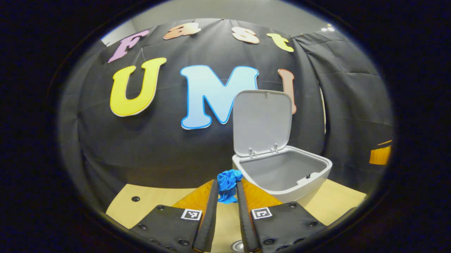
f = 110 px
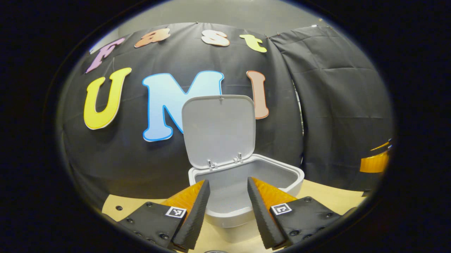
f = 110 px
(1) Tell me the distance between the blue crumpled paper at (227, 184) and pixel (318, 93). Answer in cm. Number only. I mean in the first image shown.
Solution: 97.4
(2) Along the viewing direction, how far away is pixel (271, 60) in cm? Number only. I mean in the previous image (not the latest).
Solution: 55.3
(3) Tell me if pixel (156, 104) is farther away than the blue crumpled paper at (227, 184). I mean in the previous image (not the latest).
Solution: yes
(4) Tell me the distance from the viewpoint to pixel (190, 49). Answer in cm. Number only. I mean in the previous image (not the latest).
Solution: 44.9
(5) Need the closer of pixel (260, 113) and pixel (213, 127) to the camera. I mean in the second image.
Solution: pixel (213, 127)
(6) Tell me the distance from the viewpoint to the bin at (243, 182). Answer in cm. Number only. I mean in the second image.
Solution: 32.4
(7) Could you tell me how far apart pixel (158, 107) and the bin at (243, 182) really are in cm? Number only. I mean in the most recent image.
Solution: 45.3
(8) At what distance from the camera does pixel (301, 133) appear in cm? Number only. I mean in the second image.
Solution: 62.3
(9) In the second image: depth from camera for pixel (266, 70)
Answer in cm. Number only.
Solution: 66.2
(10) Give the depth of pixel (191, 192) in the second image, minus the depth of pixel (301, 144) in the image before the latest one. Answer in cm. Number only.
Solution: -52.0
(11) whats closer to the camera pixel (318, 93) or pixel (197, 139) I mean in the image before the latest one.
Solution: pixel (197, 139)
